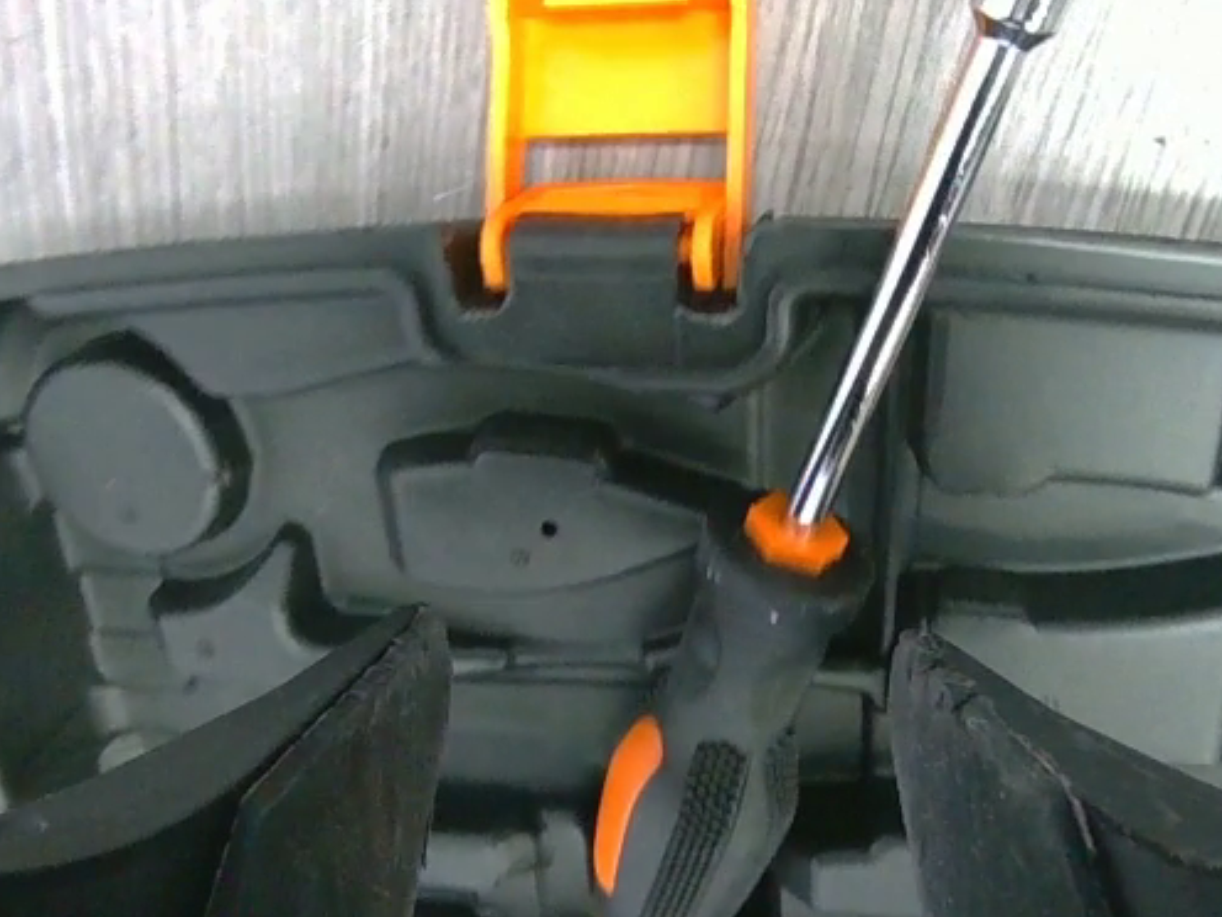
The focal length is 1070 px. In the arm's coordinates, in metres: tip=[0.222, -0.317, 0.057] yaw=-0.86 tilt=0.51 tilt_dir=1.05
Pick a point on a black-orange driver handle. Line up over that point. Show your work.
Black-orange driver handle: pixel (698, 797)
Where the gripper would land: (674, 617)
Error right in the image ~ 0.004 m
Error up in the image ~ -0.032 m
Image right, in the arm's axes = (cos(yaw), sin(yaw)) = (cos(-0.86), sin(-0.86)) = (0.652, -0.758)
Image up, in the arm's axes = (-sin(yaw), cos(yaw)) = (0.758, 0.652)
Move = error right * image right + error up * image up = 0.004 * (0.652, -0.758) + (-0.032) * (0.758, 0.652) = (-0.022, -0.024) m
Target = tip + move = (0.222, -0.317) + (-0.022, -0.024) = (0.200, -0.341) m
Length of the move = sqrt((-0.022)**2 + (-0.024)**2) = 0.033 m
Lined up already (within 0.02 m)? 0.033 >= 0.02, so no
